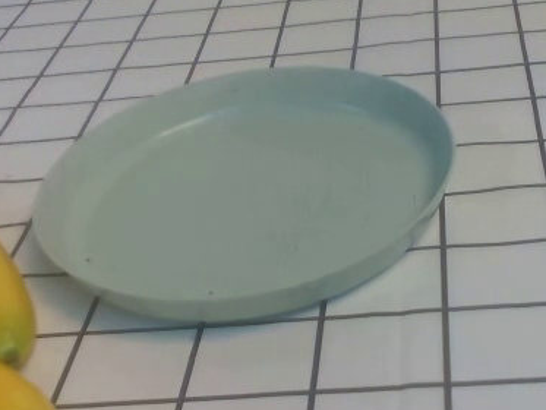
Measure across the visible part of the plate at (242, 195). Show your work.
Physical size: about 17.6 cm
Opposite edges: (39, 243), (453, 149)
Apparent size = sqrt((453 - 39)^2 + (243 - 149)^2) = 425 px
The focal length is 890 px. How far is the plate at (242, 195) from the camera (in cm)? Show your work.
Distance from the camera = focal length * physical size / apparent size = 890 * 17.6 / 425 = 36.9 cm
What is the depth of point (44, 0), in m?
0.61
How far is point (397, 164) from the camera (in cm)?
39.8
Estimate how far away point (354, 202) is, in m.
0.38
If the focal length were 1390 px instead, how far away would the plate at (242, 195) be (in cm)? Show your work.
Distance from the camera = focal length * physical size / apparent size = 1390 * 17.6 / 425 = 57.6 cm
